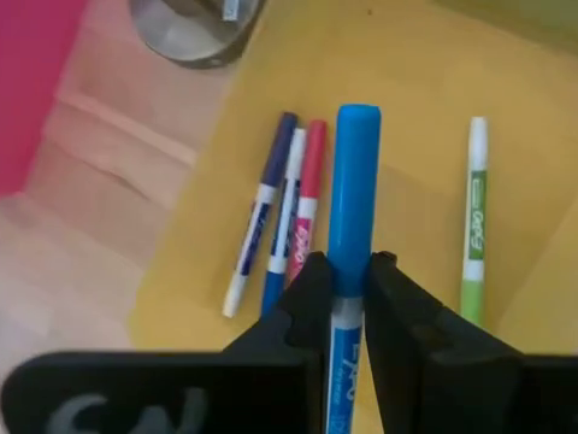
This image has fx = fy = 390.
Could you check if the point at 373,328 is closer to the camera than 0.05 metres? no
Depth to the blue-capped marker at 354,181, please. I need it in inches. Depth: 3.7 inches.
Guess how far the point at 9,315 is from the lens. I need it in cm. I'd estimate 33.2 centimetres.
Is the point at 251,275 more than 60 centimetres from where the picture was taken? no
